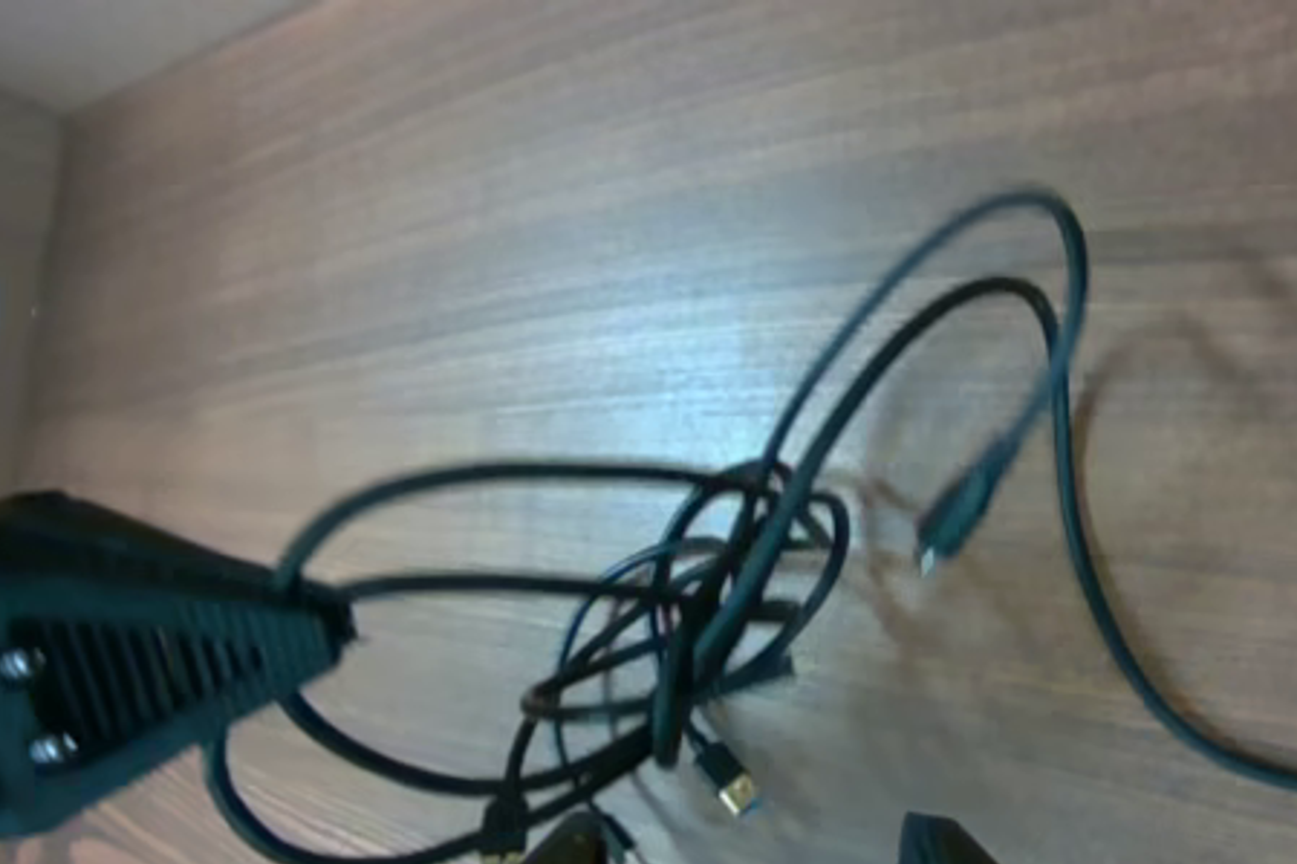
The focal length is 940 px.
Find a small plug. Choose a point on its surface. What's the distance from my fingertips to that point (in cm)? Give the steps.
Where the fingertips would meet: pixel (762, 862), depth ≈ 9.5 cm
Small plug: pixel (720, 764), depth ≈ 38.1 cm
Ahead = object depth - fingertip depth = 38.1 - 9.5 = 28.6 cm
Right of the fingertips ≈ -1.8 cm
Down from the fingertips ≈ 6.5 cm
Straight-line distance = √(ahead² + right² + down²) = √(28.6² + (-1.8)² + 6.5²) = 29.4 cm
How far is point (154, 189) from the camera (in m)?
0.726
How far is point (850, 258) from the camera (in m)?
0.376
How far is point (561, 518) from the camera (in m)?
0.448
